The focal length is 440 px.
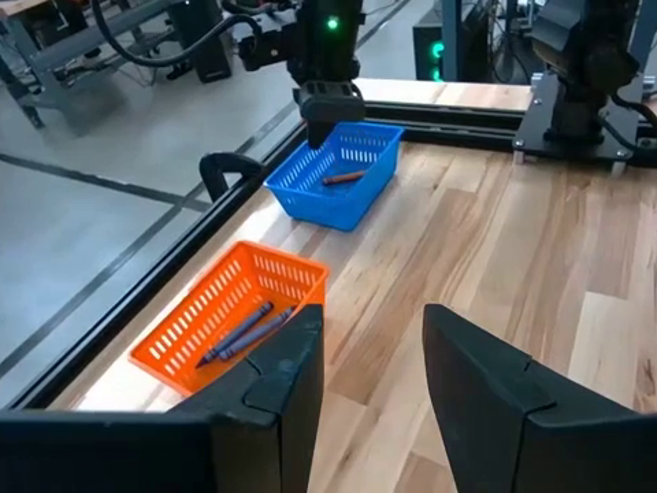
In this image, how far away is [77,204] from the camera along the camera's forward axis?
2.52 metres

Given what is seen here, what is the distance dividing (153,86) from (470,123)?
3.69m

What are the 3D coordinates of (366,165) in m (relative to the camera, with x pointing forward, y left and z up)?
(0.595, -0.051, 0.109)

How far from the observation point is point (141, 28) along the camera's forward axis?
379.3 centimetres

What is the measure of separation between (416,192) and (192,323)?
299mm

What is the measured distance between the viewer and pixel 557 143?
0.51 m

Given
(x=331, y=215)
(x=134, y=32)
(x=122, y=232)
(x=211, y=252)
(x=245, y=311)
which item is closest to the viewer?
(x=245, y=311)

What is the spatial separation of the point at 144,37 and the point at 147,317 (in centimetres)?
406.5

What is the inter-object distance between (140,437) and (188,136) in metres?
3.07

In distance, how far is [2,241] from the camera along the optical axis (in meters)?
2.40

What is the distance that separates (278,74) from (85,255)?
1.98 meters

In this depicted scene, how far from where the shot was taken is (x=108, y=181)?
104.30 inches

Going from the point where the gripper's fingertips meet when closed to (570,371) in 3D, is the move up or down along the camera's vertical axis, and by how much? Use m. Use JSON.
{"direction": "down", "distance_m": 0.077}

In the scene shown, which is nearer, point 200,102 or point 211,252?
point 211,252

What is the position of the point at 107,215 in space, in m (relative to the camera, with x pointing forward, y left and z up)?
(2.368, 1.172, 0.164)

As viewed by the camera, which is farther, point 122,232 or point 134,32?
point 134,32

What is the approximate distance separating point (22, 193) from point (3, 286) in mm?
910

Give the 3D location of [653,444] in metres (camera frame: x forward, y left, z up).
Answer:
(0.038, -0.029, -0.018)

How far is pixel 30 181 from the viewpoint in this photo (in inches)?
112.53

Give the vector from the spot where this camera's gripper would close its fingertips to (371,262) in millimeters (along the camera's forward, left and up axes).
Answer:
(359, -33, 3)

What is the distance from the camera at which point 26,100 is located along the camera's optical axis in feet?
10.91

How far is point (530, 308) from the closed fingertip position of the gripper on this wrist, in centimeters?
32.4

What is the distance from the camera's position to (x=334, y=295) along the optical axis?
44.4 centimetres

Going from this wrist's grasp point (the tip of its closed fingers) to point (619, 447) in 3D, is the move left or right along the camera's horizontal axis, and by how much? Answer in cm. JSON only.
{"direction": "right", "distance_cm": 1.6}

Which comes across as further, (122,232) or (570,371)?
(122,232)

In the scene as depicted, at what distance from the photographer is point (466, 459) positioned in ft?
0.26

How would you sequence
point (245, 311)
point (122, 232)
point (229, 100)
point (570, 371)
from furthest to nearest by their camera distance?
point (229, 100) > point (122, 232) > point (245, 311) > point (570, 371)
